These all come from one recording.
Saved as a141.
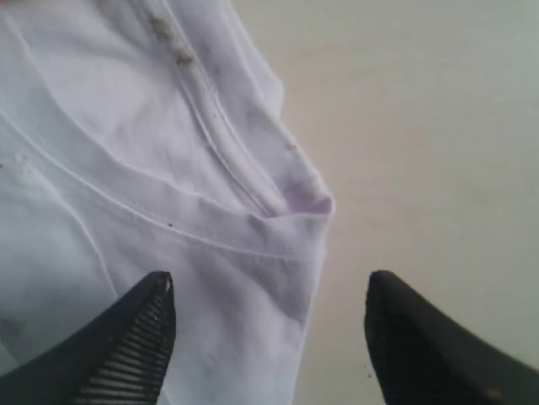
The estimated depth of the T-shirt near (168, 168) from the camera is 0.153 metres.
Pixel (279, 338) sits 0.172 metres from the camera.
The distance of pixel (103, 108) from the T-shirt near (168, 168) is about 0.030 metres.
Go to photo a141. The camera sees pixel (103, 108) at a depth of 0.146 metres.
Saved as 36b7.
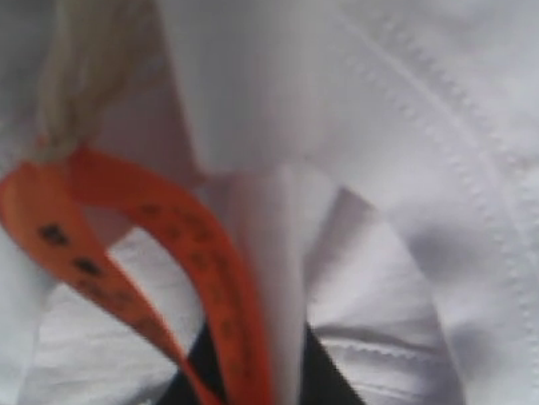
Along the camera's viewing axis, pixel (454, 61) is 0.109 metres out.
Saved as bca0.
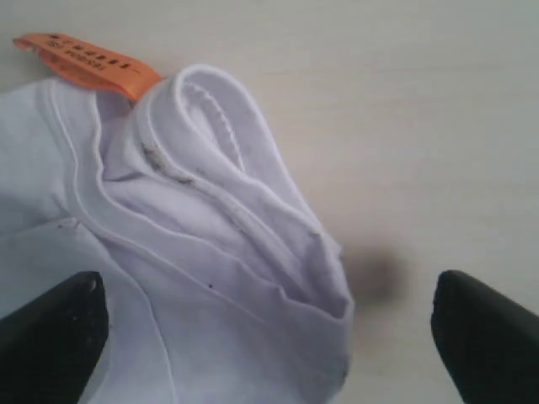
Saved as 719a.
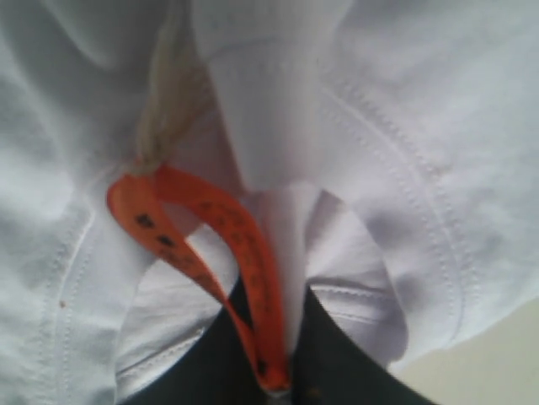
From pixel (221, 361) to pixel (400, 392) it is 0.030 metres.
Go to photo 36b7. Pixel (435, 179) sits 0.118 metres from the camera.
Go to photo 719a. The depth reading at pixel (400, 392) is 0.064 metres.
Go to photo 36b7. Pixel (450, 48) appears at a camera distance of 0.108 metres.
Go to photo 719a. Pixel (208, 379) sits 0.067 metres from the camera.
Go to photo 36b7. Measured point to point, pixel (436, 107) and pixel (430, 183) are 0.014 metres apart.
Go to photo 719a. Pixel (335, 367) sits 0.071 metres from the camera.
